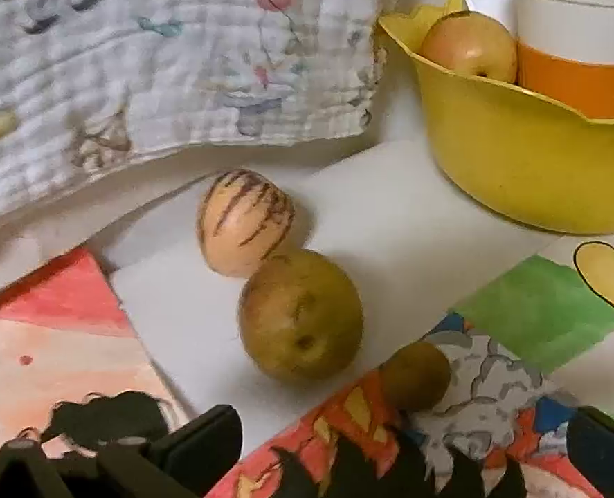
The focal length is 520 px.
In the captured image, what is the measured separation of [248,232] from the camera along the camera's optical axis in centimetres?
24.3

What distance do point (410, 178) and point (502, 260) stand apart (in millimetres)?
89

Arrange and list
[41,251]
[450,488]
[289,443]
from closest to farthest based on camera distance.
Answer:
1. [450,488]
2. [289,443]
3. [41,251]

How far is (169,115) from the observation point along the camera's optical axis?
9.15 inches

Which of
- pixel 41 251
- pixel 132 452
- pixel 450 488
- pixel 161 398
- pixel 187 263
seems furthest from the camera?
pixel 187 263

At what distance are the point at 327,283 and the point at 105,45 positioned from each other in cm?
14.1

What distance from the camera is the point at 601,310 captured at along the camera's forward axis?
0.225 metres

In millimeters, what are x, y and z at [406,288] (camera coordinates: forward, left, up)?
(252, -50, -19)

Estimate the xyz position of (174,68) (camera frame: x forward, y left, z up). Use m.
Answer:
(0.221, 0.063, 0.082)

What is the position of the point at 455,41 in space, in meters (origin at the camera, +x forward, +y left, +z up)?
(0.248, -0.074, 0.112)

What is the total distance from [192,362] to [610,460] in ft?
0.606

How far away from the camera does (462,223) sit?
0.286 meters

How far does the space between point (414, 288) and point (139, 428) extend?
148 mm

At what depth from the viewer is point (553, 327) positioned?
0.728ft

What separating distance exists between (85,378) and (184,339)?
5.5cm

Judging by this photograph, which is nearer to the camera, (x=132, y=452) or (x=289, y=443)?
(x=132, y=452)

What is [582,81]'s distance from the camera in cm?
22.1

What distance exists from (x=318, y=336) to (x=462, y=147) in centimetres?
13.4

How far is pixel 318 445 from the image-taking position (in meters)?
0.189

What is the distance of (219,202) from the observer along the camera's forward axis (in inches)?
9.67

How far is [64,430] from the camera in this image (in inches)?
8.22

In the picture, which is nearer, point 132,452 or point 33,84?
point 132,452

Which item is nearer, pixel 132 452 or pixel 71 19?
pixel 132 452
